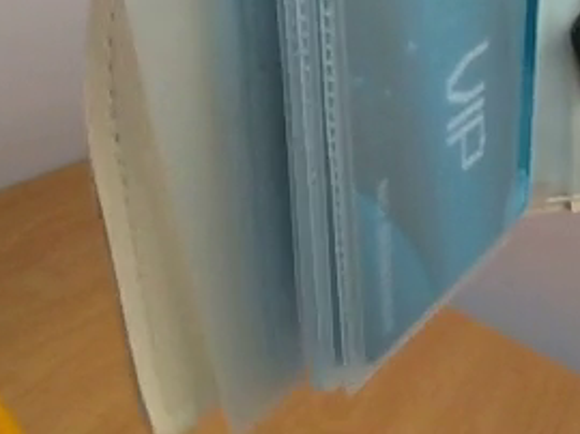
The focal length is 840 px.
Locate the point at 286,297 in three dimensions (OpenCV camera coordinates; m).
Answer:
(0.000, 0.011, 0.117)

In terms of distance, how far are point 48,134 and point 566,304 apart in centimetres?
51.0

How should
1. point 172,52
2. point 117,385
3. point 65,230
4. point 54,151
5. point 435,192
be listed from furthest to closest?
point 54,151
point 65,230
point 117,385
point 435,192
point 172,52

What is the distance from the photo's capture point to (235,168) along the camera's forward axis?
105mm

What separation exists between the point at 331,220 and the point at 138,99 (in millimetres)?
29

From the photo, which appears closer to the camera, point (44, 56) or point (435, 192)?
point (435, 192)

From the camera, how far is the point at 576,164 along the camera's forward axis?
0.531ft

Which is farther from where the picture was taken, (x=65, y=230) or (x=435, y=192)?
(x=65, y=230)

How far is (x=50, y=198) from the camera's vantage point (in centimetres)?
78.9

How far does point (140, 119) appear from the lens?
106 millimetres

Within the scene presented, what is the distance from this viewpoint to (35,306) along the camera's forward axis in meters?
0.655

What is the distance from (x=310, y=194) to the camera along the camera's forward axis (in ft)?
0.352

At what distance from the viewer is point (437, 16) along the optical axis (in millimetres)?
113

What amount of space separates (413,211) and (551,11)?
5.1cm

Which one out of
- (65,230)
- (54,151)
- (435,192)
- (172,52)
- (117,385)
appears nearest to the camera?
(172,52)

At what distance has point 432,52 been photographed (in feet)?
0.377

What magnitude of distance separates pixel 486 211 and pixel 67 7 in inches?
26.62

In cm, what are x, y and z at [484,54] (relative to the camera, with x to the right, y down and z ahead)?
(3.0, -2.5, 12.7)

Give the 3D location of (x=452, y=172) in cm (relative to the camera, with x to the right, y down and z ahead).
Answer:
(2.5, -0.7, 12.8)

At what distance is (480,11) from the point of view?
0.123 meters

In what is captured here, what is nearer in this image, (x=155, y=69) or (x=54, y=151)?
(x=155, y=69)

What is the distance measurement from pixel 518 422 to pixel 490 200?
1.855ft

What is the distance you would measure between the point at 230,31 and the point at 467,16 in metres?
0.041
